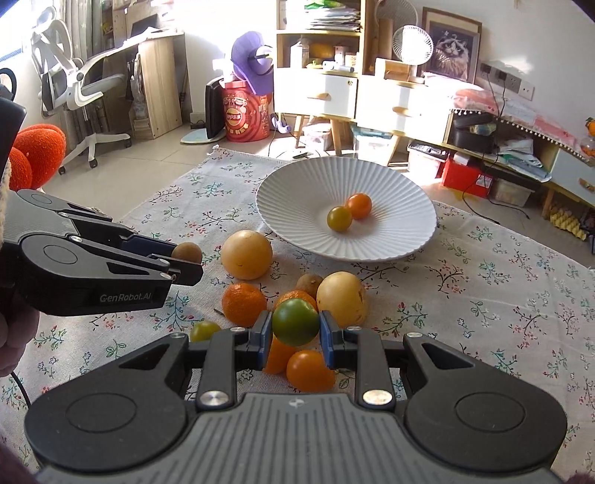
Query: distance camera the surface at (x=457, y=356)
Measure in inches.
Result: 2.7 in
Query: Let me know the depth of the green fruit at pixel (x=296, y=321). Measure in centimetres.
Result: 13.2 cm
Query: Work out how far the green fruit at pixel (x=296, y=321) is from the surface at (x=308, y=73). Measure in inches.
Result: 45.6 in
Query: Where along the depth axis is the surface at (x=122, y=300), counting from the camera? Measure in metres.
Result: 0.108 m
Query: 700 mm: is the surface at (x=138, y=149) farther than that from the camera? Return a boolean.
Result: true
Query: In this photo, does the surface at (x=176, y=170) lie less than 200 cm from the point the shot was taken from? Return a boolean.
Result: true
